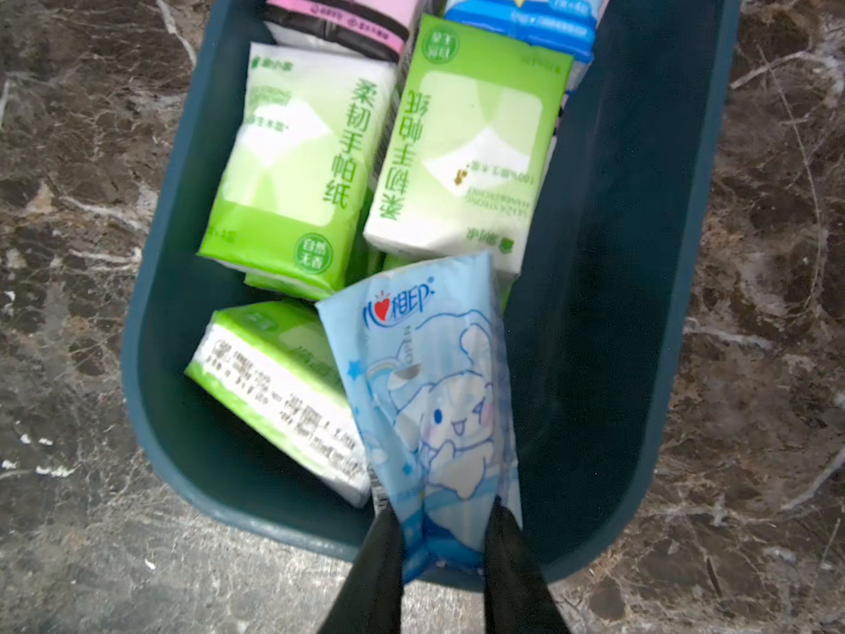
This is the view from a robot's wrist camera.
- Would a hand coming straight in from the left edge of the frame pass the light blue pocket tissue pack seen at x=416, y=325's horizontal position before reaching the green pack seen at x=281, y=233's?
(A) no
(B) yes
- A
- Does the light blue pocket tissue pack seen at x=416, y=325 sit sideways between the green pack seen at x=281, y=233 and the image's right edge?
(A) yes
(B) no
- A
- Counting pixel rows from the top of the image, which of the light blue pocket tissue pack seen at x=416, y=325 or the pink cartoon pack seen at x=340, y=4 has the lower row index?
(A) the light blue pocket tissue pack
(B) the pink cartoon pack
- B
